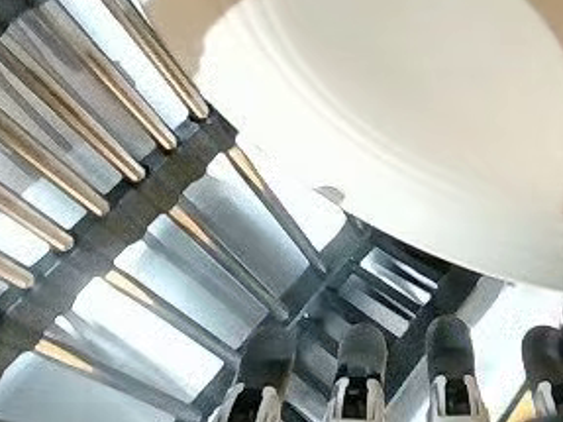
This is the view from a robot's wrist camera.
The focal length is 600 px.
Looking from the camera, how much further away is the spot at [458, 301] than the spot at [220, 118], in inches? 2.0
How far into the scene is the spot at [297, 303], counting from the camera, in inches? 11.8
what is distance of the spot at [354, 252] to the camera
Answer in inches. 11.8
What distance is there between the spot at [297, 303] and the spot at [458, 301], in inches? 3.1
